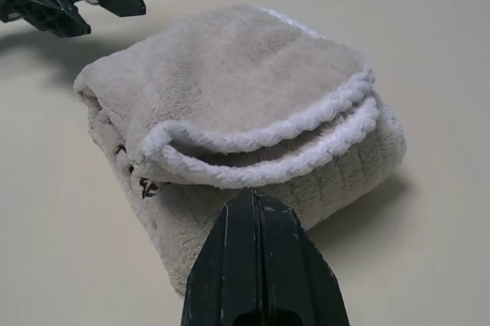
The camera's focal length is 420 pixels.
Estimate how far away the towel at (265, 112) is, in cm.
20.8
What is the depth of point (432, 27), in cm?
37.1
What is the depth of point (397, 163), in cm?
19.4
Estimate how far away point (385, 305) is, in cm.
17.2
